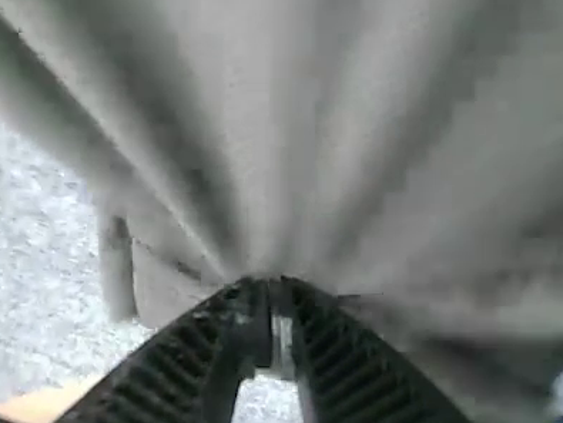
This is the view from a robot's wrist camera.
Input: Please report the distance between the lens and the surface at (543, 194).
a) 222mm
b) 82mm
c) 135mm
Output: c
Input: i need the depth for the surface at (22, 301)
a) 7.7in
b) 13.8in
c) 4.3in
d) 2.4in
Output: a
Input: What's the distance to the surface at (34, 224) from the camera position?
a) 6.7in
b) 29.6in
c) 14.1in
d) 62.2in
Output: a
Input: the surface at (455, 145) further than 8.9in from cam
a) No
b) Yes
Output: a
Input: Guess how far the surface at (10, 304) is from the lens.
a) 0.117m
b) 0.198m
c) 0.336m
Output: b
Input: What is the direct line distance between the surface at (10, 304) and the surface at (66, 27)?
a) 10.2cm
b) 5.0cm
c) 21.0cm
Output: a
